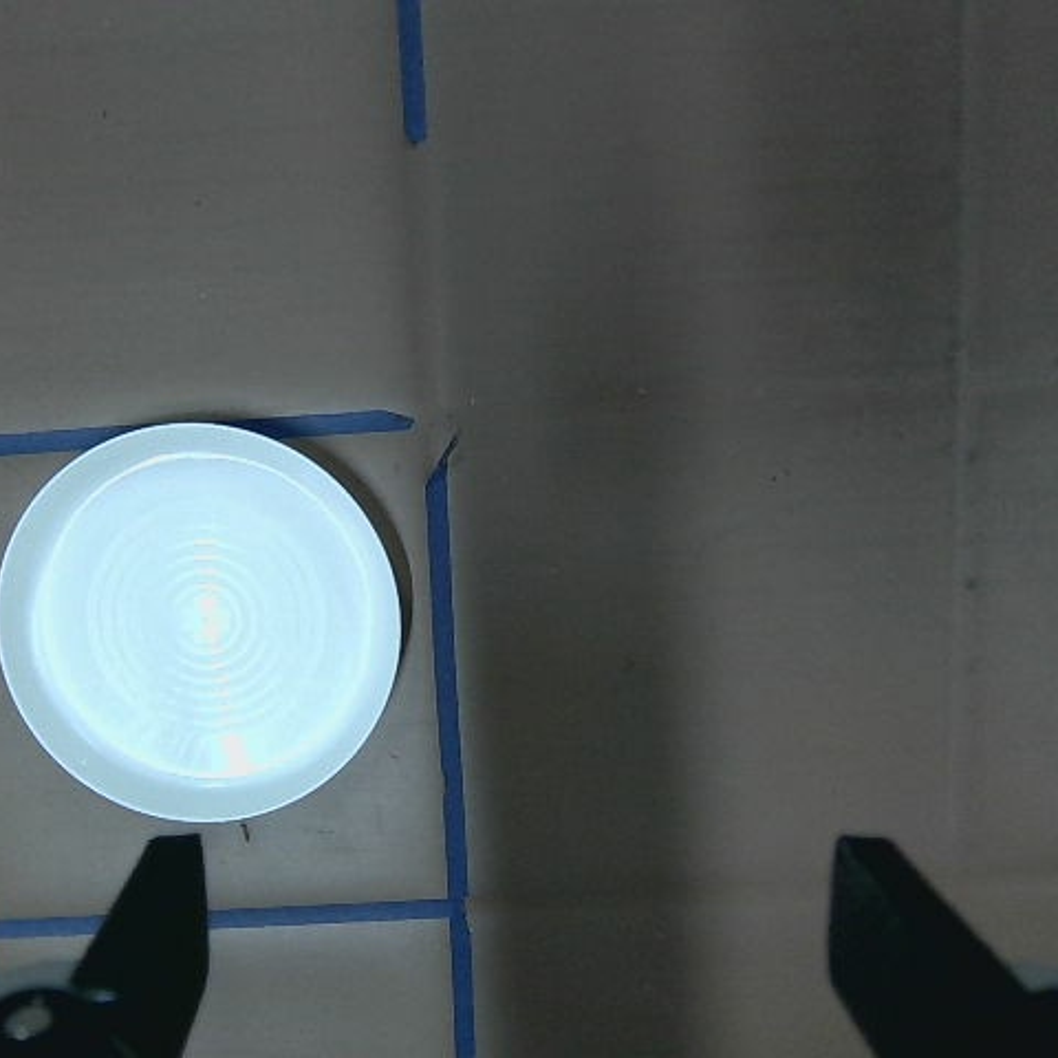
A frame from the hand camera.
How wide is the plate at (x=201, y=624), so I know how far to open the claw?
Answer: The plate at (x=201, y=624) measures 187 millimeters across.
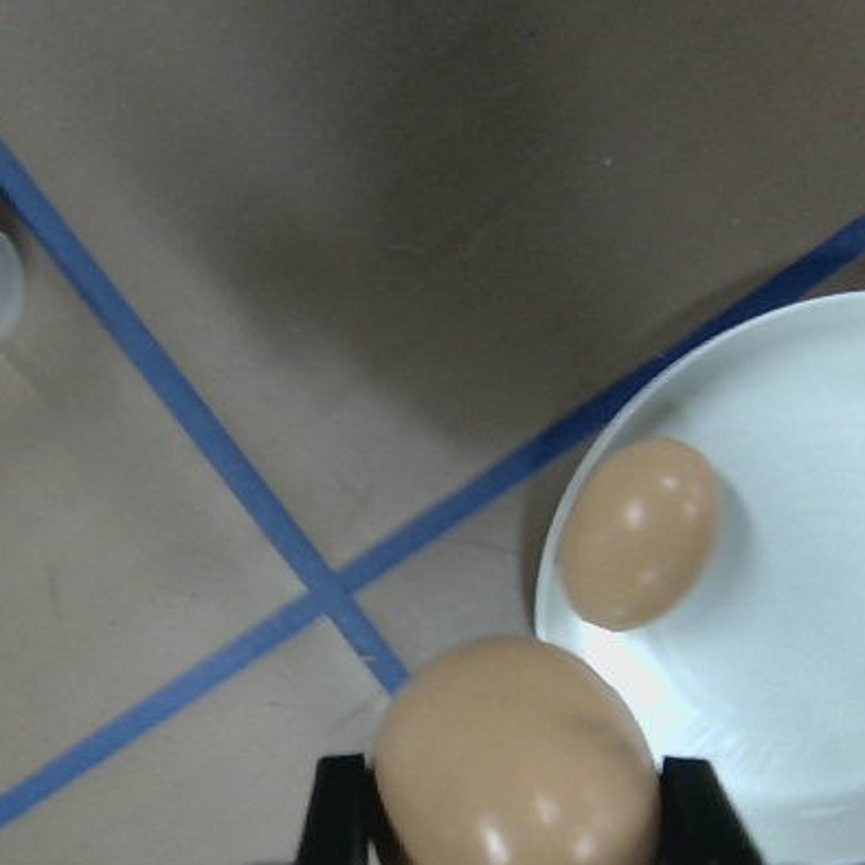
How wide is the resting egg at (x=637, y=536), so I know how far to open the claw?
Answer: The resting egg at (x=637, y=536) measures 43 millimeters across.
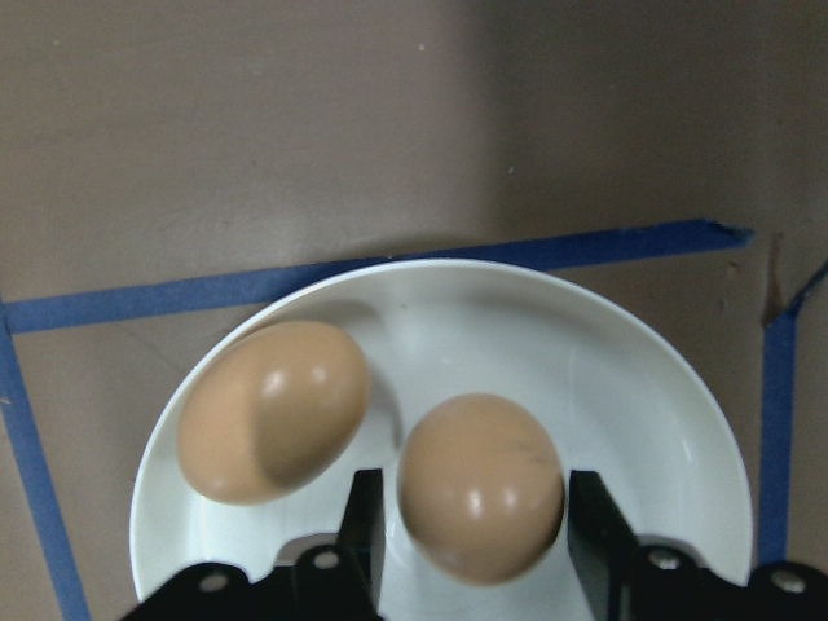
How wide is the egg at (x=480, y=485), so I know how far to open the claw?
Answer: The egg at (x=480, y=485) measures 40 millimeters across.
